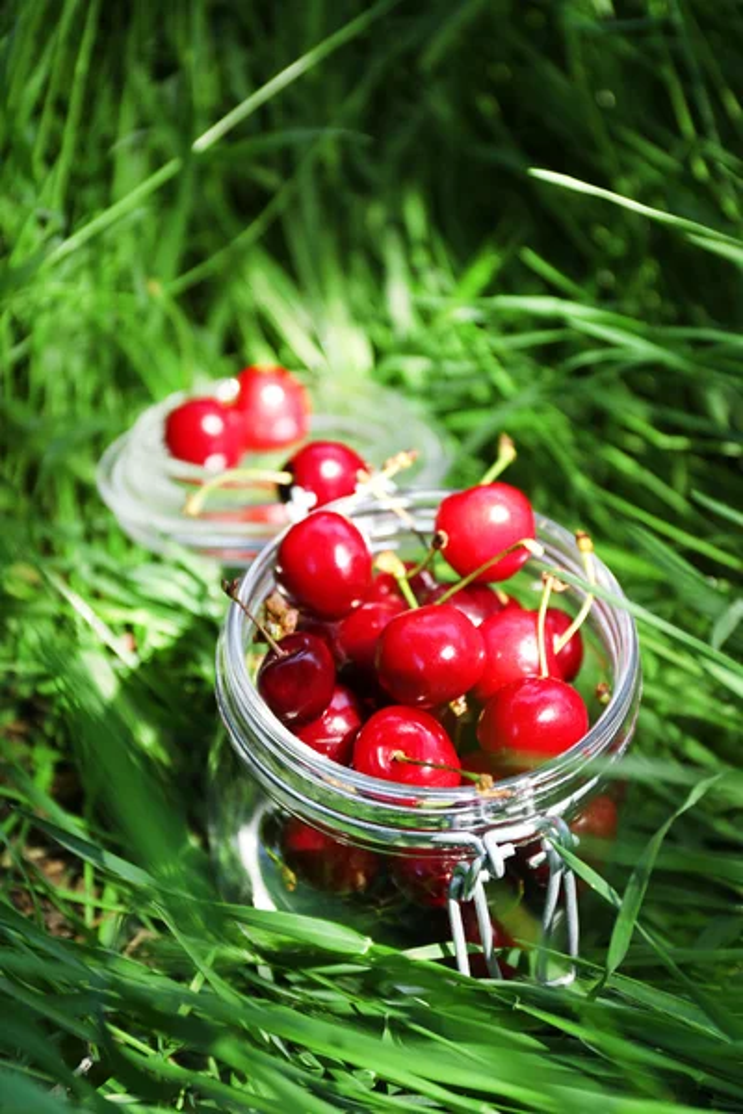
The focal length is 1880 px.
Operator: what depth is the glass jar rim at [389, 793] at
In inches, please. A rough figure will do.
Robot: 16 inches, roughly.
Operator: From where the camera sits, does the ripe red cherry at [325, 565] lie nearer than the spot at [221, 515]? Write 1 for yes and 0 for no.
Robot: 1
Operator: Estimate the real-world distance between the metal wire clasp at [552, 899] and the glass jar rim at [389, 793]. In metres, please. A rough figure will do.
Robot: Just about 0.05 metres.
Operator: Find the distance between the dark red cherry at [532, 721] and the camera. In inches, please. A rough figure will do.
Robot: 17 inches from the camera.
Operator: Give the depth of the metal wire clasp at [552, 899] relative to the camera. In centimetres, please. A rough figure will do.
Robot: Approximately 43 centimetres.
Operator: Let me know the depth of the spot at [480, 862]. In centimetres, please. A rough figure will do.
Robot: 42 centimetres or so.
